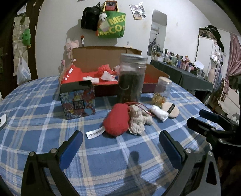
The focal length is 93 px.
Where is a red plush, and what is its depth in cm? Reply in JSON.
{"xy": [117, 120], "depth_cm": 15.5}
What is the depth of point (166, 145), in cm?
8.3
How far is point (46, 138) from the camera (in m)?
0.122
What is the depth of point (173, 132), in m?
0.170
